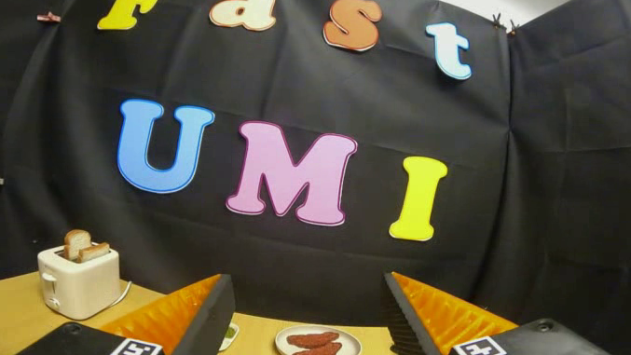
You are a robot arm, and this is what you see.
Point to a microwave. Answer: No microwave in this image
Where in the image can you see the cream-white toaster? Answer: <79, 281>
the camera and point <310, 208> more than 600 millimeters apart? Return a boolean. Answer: True
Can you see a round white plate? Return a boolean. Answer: True
